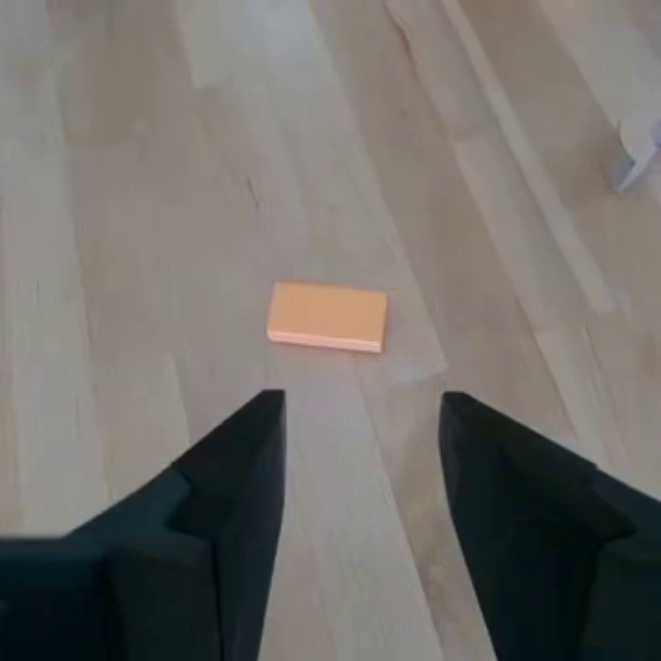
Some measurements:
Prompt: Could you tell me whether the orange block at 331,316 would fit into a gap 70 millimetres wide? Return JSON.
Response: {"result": true}

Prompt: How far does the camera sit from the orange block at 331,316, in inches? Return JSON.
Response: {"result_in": 12.4}

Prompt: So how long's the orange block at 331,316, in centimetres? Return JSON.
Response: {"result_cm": 6.4}

